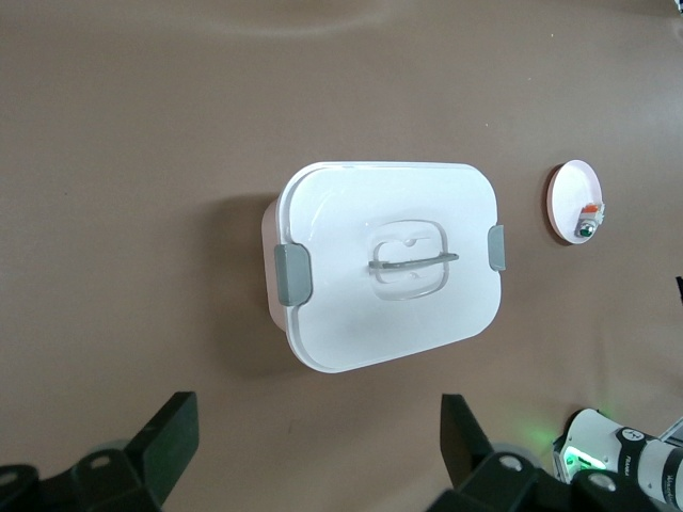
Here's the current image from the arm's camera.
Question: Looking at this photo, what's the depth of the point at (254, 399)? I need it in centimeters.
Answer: 57.8

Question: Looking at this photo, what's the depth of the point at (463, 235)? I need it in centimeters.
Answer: 55.2

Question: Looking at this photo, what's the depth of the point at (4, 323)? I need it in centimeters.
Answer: 44.0

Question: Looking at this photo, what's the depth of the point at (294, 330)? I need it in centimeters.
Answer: 44.2

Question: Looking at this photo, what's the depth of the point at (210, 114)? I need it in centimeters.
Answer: 53.6

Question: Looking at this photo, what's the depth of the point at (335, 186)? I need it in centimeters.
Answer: 45.5

